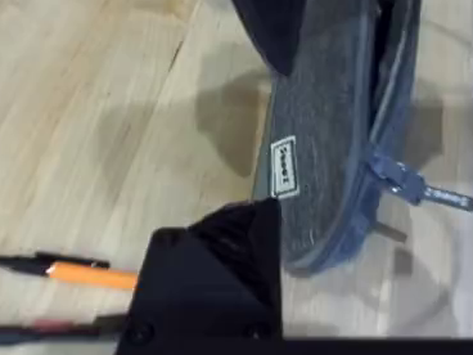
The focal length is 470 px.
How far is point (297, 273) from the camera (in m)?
0.298
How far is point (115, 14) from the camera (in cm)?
36.0
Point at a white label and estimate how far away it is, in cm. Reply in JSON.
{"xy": [285, 169], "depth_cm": 27.2}
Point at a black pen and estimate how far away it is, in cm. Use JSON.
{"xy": [28, 333], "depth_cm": 26.5}
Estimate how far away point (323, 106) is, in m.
0.257
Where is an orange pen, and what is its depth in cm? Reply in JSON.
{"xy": [86, 275], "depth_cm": 27.9}
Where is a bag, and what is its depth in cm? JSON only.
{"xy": [328, 131], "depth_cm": 24.7}
